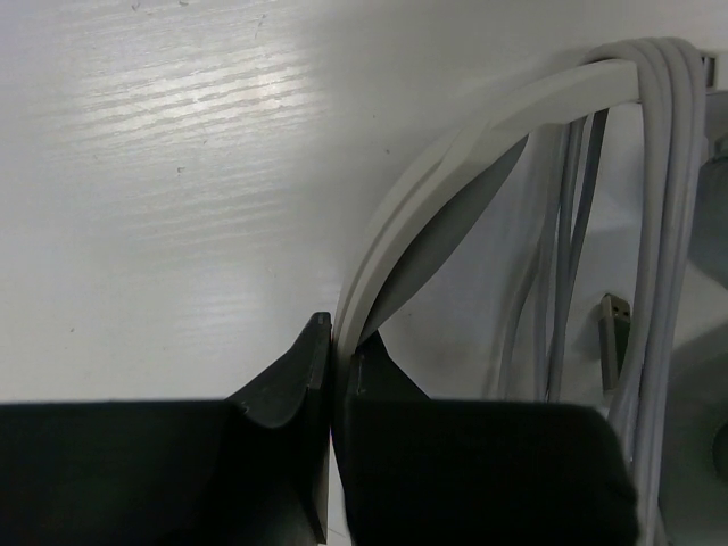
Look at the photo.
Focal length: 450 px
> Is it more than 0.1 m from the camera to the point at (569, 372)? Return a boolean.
true
